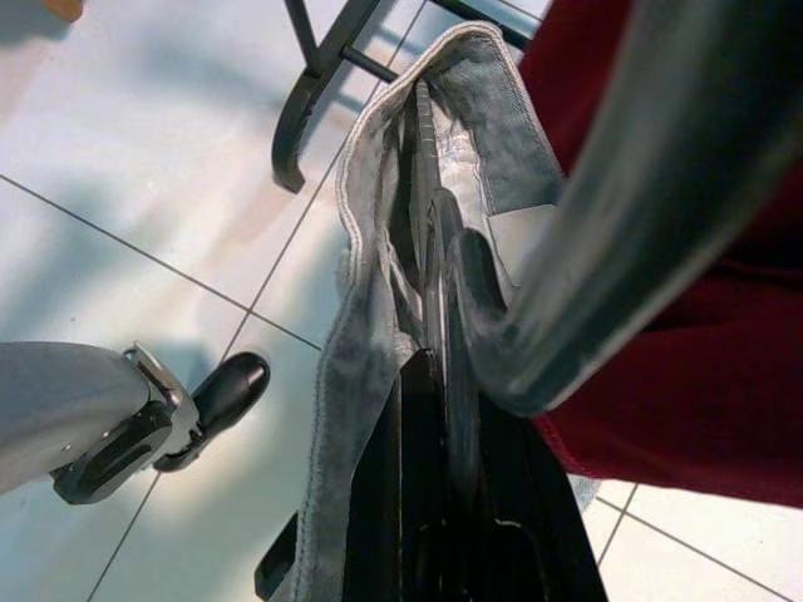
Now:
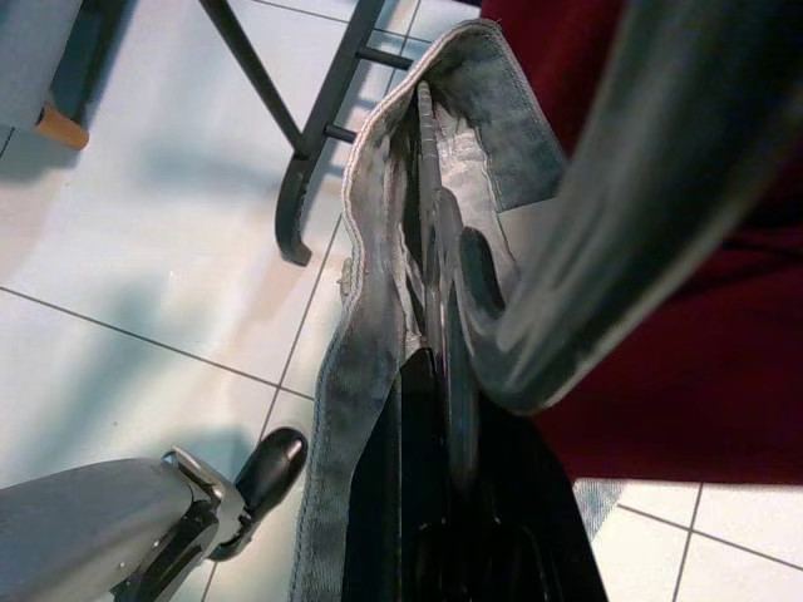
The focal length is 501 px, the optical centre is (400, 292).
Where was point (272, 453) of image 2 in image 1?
[233, 375]
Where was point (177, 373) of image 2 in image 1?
[144, 278]
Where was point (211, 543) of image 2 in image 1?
[160, 447]
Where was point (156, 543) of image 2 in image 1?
[105, 433]
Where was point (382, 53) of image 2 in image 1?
out of view
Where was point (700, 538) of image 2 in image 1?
[632, 521]
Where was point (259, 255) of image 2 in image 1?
[249, 172]
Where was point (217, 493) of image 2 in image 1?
[174, 398]
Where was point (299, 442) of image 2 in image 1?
[261, 368]
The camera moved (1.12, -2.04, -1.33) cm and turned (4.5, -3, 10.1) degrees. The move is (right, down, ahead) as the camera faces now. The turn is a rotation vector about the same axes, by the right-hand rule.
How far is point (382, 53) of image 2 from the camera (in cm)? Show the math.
Match in image 1: out of view, so can't triangulate
Depth ≈ 62.6 cm
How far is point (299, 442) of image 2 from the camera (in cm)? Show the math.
Match in image 1: (261, 368)
Lens distortion: small
Without the rotation = (261, 368) rotated by (-4.5, 3, -10.1) degrees = (306, 429)
Disparity in y = 429 - 442 = -13 px
Pixels from centre = 429 - 292 = 137 px
Depth = (focal length · move down - pixels from centre · move ahead) / disparity = (501 · (-2.04) - 137 · (-1.33)) / (-13) = (-1022.04 - (-182.21)) / (-13) = -839.83 / (-13) = 64.6 cm
